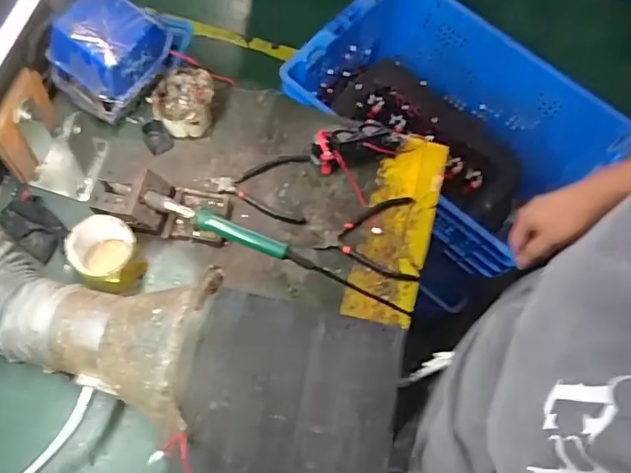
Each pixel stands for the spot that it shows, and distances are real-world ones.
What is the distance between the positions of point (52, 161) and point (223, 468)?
0.494 meters

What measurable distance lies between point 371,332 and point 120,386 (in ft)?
1.088

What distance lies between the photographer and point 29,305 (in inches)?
19.84

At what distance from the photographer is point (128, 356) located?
468mm

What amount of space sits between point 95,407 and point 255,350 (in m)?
0.215

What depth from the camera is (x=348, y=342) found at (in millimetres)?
652

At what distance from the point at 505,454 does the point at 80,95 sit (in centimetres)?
67.0

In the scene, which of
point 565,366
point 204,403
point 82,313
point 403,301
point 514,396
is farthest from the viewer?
point 403,301

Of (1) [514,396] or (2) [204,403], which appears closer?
(1) [514,396]

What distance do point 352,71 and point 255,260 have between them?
638 millimetres

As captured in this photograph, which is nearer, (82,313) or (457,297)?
(82,313)

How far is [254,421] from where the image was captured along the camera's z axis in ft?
1.950

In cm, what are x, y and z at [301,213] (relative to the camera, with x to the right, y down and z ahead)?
(-2.4, -3.1, 72.9)

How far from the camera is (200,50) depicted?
1.699 meters

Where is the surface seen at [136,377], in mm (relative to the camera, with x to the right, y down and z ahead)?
(-179, 141, 465)

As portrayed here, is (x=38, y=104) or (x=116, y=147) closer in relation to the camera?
(x=38, y=104)

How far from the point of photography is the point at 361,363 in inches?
25.51

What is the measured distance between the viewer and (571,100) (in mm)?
1099

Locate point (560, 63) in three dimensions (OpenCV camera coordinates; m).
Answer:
(0.915, -0.646, 2.174)

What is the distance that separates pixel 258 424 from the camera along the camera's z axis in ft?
1.949

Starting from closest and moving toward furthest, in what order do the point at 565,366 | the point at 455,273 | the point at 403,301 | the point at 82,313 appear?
the point at 565,366
the point at 82,313
the point at 403,301
the point at 455,273

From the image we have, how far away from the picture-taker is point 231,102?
2.521ft

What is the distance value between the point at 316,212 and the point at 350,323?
6.75 inches
